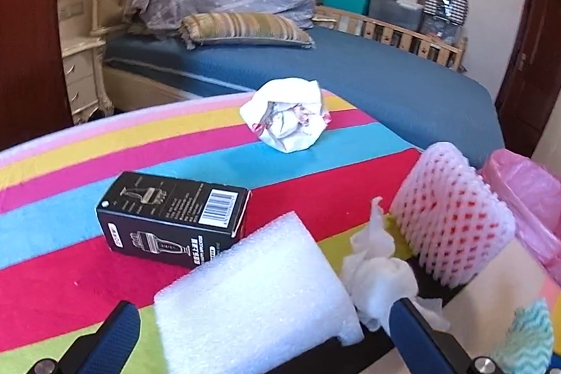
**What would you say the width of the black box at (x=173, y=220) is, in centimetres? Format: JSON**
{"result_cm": 5.1}

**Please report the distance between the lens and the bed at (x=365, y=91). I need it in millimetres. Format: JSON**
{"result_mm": 843}

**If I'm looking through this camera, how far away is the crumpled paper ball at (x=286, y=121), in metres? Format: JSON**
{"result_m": 0.272}

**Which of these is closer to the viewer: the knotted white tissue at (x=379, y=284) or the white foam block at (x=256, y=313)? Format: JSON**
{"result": "white foam block"}

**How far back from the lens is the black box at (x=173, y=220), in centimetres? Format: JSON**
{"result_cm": 15.6}

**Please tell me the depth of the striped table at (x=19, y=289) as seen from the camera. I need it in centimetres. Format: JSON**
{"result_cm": 14.9}

